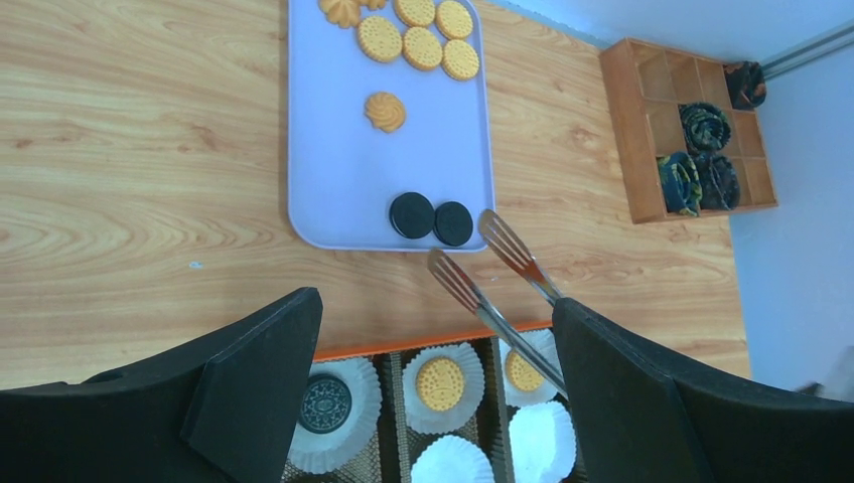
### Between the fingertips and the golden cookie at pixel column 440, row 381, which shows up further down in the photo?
In the photo, the golden cookie at pixel column 440, row 381 appears further down.

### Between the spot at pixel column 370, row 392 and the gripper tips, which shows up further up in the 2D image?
The gripper tips are further up in the 2D image.

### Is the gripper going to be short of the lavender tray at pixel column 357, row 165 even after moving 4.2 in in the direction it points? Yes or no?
Yes

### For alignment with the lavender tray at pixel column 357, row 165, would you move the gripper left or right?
Left, that's it.

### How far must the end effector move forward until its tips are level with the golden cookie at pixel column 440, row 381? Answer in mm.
The golden cookie at pixel column 440, row 381: 83 mm.

